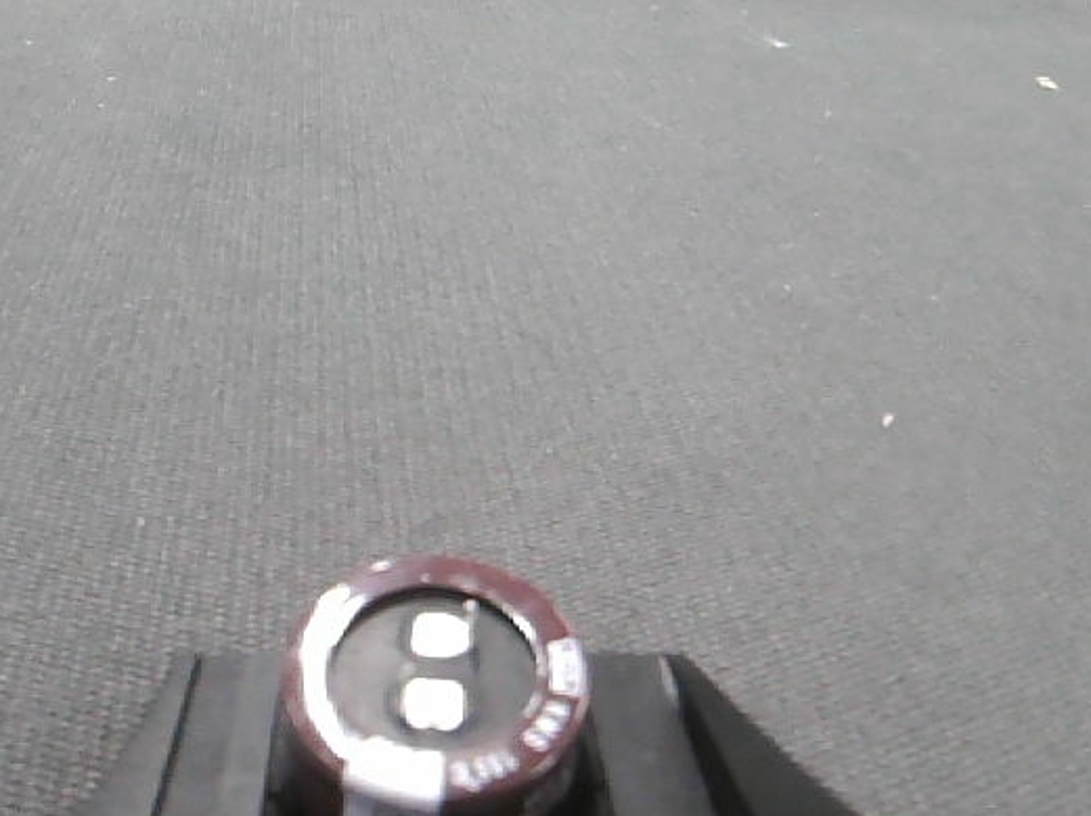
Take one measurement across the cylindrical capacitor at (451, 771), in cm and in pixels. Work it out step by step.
Physical size: about 2.3 cm
Endpoints: (292, 771), (572, 771)
Size in pixels = 572 - 292 = 280 px
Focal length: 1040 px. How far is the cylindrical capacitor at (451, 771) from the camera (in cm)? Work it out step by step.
Depth = focal length * physical size / size in pixels = 1040 * 2.3 / 280 = 8.5 cm
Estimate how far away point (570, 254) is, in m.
0.24
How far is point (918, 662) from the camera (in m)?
0.16
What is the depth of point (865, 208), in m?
0.28
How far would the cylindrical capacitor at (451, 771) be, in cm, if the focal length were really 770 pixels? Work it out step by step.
Depth = focal length * physical size / size in pixels = 770 * 2.3 / 280 = 6.3 cm
